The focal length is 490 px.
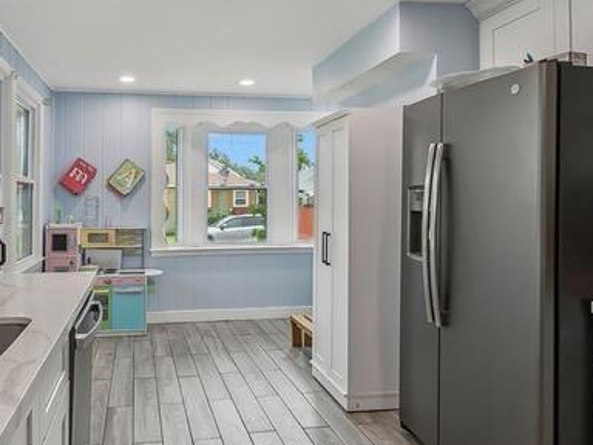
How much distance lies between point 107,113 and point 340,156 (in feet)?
9.55

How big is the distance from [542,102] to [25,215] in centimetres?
386

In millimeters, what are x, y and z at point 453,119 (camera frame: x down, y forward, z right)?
(-476, 2379, 702)

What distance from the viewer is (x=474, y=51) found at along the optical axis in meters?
3.03

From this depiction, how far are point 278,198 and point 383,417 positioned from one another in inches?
114

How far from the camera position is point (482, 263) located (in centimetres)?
223

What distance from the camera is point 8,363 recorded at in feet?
3.46

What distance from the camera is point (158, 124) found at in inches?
197

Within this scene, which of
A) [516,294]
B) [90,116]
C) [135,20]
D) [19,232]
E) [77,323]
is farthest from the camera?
[90,116]

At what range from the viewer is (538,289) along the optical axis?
199 cm

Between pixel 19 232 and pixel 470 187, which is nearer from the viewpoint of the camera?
pixel 470 187

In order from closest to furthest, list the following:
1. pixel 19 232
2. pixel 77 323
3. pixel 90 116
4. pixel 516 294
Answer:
pixel 77 323
pixel 516 294
pixel 19 232
pixel 90 116

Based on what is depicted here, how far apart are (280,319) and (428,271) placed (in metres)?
3.20

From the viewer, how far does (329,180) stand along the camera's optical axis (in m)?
3.35

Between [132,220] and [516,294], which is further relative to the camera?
[132,220]

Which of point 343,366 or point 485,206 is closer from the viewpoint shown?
point 485,206

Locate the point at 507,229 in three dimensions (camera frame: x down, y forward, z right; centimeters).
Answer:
(2, 211, 82)

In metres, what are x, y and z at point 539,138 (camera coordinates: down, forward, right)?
(-0.31, 1.96, 0.88)

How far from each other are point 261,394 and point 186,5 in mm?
2489

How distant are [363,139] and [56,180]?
10.8 feet

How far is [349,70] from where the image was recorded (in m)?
3.48

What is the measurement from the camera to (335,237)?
10.7ft

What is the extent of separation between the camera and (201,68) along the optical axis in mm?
4128
